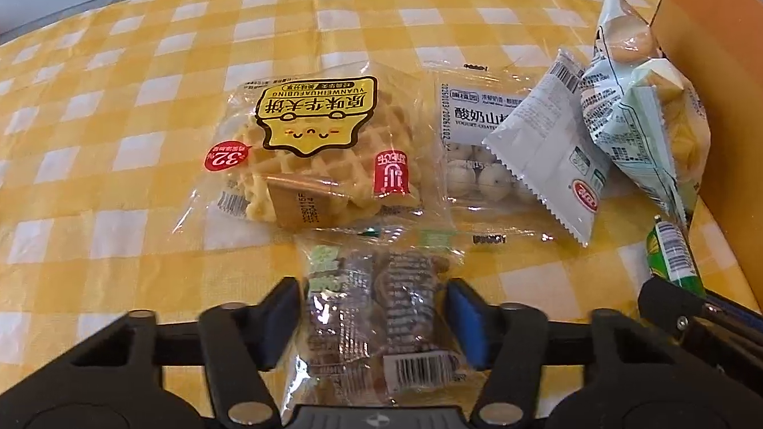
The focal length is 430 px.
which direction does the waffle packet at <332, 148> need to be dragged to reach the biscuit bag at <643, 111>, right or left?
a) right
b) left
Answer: a
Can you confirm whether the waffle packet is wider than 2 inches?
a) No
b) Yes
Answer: b
